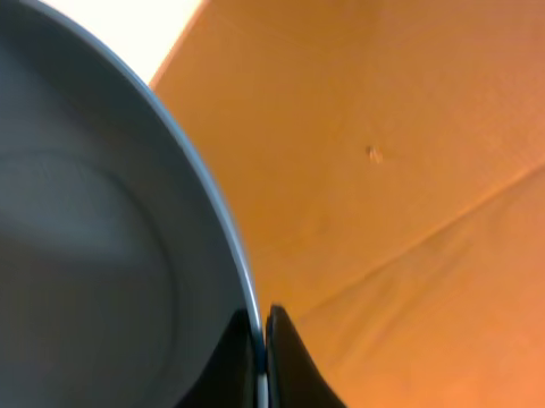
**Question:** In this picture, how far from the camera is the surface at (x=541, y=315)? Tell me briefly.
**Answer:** About 0.395 m from the camera.

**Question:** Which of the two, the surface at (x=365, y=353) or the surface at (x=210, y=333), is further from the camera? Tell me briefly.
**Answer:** Looks like the surface at (x=365, y=353).

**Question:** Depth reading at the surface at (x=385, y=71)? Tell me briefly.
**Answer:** Estimated at 0.393 m.

